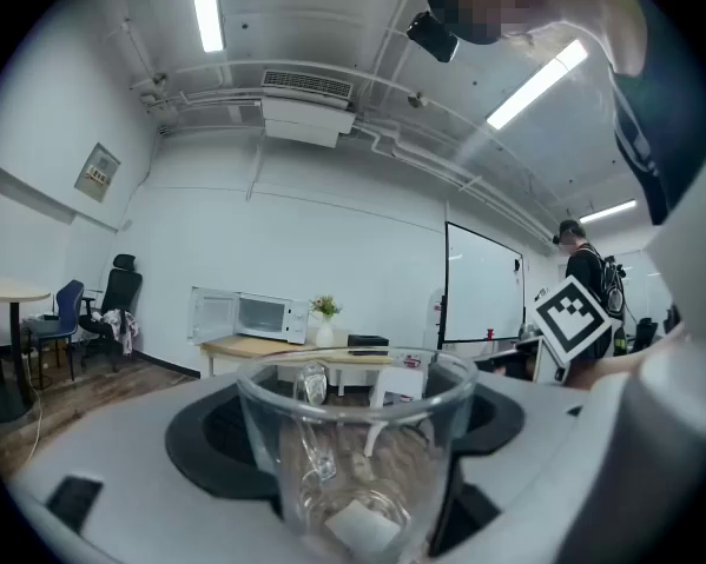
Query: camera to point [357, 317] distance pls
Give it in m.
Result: 2.0
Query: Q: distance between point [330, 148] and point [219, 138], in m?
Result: 1.6
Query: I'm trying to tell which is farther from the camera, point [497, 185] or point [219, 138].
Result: point [497, 185]
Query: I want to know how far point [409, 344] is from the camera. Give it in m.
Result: 2.1
